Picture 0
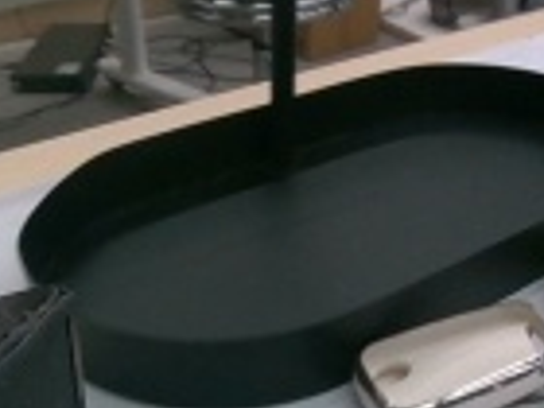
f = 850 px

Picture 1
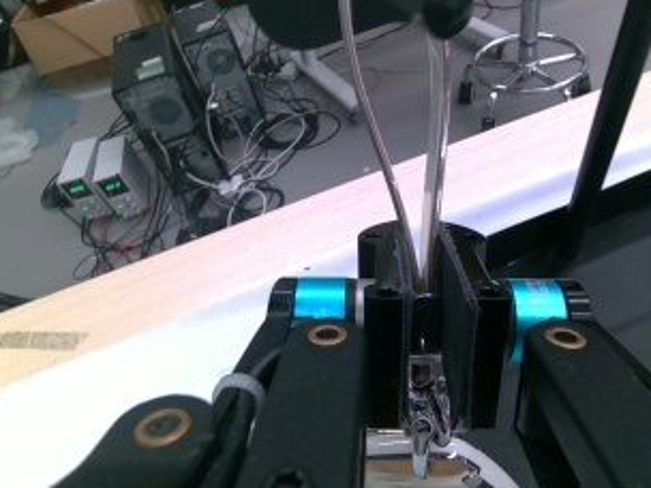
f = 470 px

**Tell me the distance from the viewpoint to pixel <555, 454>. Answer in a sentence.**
Pixel <555, 454> is at a depth of 0.063 m.

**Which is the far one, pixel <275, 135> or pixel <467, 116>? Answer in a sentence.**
In this photo, of pixel <275, 135> and pixel <467, 116>, the more distant one is pixel <275, 135>.

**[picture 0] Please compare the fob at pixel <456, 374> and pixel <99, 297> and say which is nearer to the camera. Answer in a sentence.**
Between the fob at pixel <456, 374> and pixel <99, 297>, the one that comes first in depth is the fob at pixel <456, 374>.

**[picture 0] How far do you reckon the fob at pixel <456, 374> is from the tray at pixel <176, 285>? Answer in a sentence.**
distance from the fob at pixel <456, 374> to the tray at pixel <176, 285> is roughly 0.126 m

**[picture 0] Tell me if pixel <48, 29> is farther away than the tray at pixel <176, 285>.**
Yep

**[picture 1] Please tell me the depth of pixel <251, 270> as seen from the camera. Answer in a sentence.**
Seen from the camera, pixel <251, 270> lies at a depth of 0.329 m.

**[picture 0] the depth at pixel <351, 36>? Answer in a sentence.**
The camera's distance to pixel <351, 36> comes out to 2.405 m.

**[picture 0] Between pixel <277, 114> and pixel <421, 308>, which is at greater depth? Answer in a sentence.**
In terms of distance to the camera, between pixel <277, 114> and pixel <421, 308> the larger belongs to pixel <277, 114>.

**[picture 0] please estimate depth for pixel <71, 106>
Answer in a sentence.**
From the lens, pixel <71, 106> is about 2.265 m away.

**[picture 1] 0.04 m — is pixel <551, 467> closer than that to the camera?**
Nope

